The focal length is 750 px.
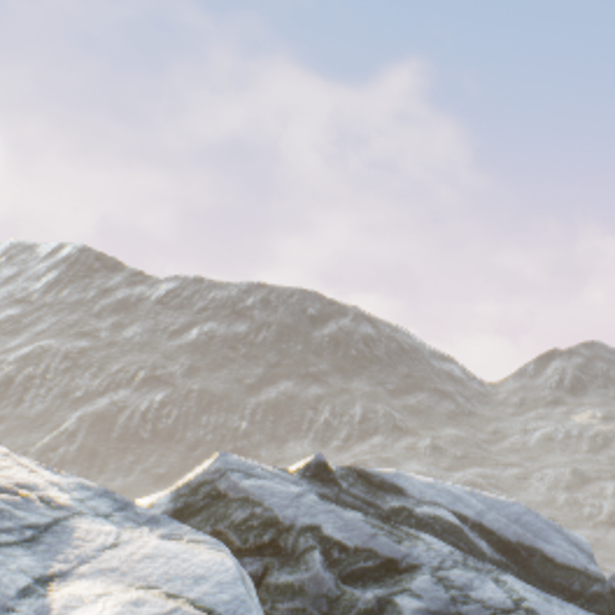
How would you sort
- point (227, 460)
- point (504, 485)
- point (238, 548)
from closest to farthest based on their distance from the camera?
point (238, 548) → point (227, 460) → point (504, 485)

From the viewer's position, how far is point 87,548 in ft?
38.6

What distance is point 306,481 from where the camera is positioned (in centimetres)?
2081

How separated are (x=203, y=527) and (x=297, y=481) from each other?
240cm

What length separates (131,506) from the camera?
13944mm

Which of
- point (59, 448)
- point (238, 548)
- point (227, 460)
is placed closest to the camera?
point (238, 548)

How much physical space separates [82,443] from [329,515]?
69674 millimetres

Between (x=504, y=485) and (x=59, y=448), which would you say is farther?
(x=59, y=448)

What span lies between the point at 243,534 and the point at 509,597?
20.4ft

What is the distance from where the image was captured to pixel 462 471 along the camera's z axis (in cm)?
7872

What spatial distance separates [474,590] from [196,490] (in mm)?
7004

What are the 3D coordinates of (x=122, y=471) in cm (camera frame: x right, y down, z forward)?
(-1664, 1585, 8199)

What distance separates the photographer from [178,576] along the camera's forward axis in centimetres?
1137

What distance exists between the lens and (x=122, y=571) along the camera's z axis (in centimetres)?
1123

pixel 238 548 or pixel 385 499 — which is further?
pixel 385 499

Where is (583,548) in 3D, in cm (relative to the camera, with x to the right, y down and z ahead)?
(841, 728, 2191)

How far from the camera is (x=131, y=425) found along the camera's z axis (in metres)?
87.5

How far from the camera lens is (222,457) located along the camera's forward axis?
1987cm

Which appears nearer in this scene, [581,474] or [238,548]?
[238,548]

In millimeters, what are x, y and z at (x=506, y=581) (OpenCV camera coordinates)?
(4963, 6594, 18104)

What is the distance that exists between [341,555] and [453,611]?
2.83m

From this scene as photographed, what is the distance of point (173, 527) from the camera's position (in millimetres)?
13431

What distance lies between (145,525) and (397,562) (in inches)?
260
